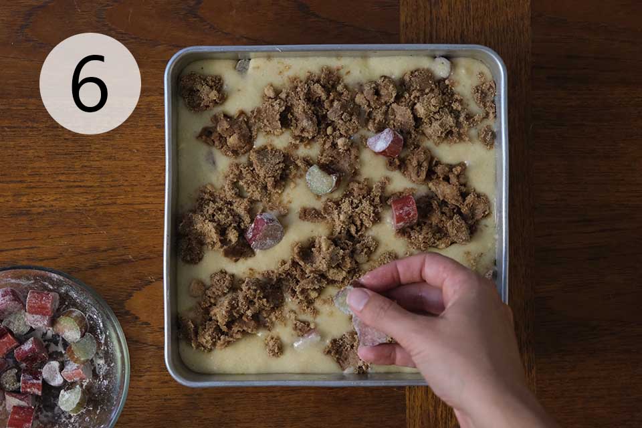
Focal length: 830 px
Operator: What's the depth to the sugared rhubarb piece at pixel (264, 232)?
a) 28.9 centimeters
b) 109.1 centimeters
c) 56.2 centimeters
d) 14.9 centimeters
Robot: c
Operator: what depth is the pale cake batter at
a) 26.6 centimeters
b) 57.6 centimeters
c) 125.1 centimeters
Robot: b
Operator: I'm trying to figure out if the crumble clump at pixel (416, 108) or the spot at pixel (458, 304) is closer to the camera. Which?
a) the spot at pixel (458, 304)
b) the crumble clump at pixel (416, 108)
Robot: a
